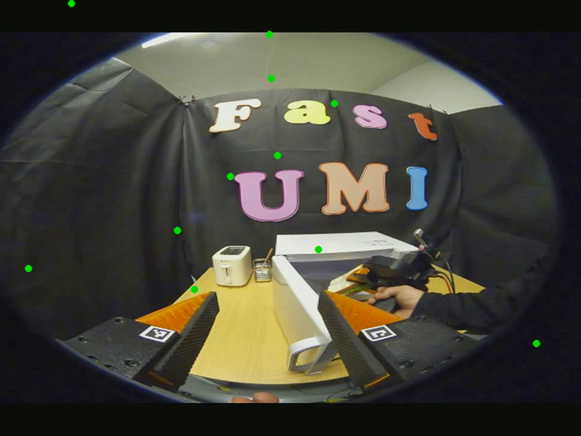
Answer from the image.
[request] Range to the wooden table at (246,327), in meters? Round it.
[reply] About 0.46 metres.
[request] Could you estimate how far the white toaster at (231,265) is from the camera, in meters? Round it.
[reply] About 0.68 metres.
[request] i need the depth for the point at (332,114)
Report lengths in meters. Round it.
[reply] About 0.86 metres.
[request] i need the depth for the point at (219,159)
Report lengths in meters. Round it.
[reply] About 0.82 metres.
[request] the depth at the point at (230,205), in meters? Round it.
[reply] About 0.85 metres.
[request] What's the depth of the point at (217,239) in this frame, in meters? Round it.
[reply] About 0.85 metres.
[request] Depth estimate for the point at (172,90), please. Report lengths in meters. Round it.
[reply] About 0.86 metres.
